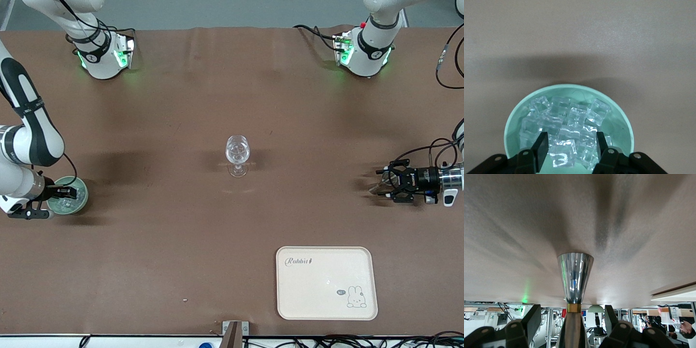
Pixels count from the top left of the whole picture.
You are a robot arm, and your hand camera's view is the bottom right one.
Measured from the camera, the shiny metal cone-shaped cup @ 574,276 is 13.9 cm away.
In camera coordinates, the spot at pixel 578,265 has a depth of 14.0 cm.
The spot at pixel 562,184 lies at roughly 6.6 cm from the camera.
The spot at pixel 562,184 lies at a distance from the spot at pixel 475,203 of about 5.2 cm.
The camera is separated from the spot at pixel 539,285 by 31.3 cm.
